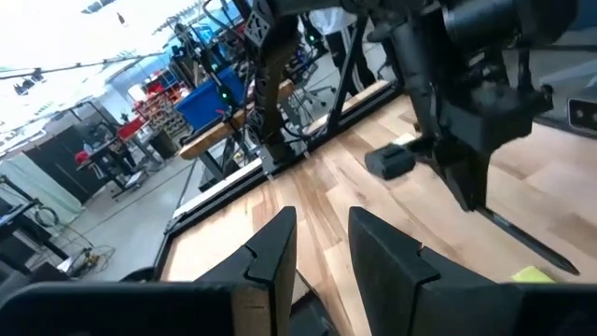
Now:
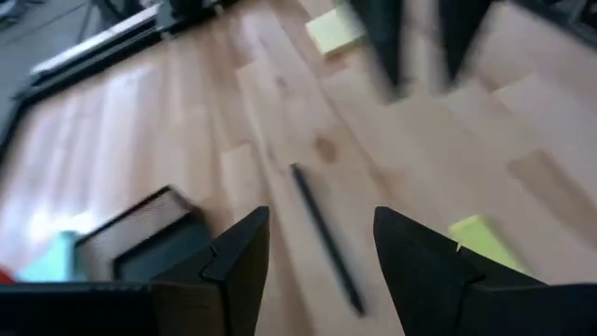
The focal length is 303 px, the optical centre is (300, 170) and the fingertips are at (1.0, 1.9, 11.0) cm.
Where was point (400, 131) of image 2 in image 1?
[457, 216]
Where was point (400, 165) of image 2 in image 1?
[463, 239]
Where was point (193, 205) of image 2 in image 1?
[311, 286]
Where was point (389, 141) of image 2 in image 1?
[450, 224]
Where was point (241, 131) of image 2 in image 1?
[336, 232]
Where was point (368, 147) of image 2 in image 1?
[436, 230]
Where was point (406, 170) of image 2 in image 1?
[468, 242]
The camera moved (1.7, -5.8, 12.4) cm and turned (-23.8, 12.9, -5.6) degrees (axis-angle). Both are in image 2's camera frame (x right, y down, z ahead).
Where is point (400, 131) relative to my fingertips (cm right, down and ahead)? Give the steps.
Match in image 1: (457, 216)
Lens distortion: small
Corrected for the turn = (457, 216) rotated by (23.8, -12.9, 5.6) degrees = (381, 100)
Disparity in y = 100 - 131 = -31 px
Pixels from centre = 100 - 170 = -70 px
Depth = (focal length · move down - pixels from centre · move ahead) / disparity = (303 · (-5.8) - (-70) · 12.4) / (-31) = (-1757.4 - (-868)) / (-31) = -889.4 / (-31) = 28.7 cm
Right of the camera = (x - centre x) · depth / focal length = (400 - 300) · 28.7 / 303 = 9.5 cm
Down from the camera = (y - centre y) · depth / focal length = (131 - 170) · 28.7 / 303 = -3.7 cm
From the fingertips = (right, down, depth) - fingertips = (9.5, -3.7, 28.7) - (1.0, 1.9, 11.0) = (8.5, -5.6, 17.7) cm
Between the fingers? no
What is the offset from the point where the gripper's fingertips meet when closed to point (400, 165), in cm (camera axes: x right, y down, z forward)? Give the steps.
Match in image 1: (463, 239)
Lens distortion: small
Corrected for the turn = (463, 239) rotated by (23.8, -12.9, 5.6) degrees = (380, 122)
Disparity in y = 122 - 165 = -43 px
Pixels from centre = 122 - 170 = -48 px
Depth = (focal length · move down - pixels from centre · move ahead) / disparity = (303 · (-5.8) - (-48) · 12.4) / (-43) = (-1757.4 - (-595.2)) / (-43) = -1162.2 / (-43) = 27.0 cm
Right of the camera = (x - centre x) · depth / focal length = (400 - 300) · 27.0 / 303 = 8.9 cm
Down from the camera = (y - centre y) · depth / focal length = (165 - 170) · 27.0 / 303 = -0.4 cm
From the fingertips = (right, down, depth) - fingertips = (8.9, -0.4, 27.0) - (1.0, 1.9, 11.0) = (7.9, -2.3, 16.0) cm
Between the fingers? no
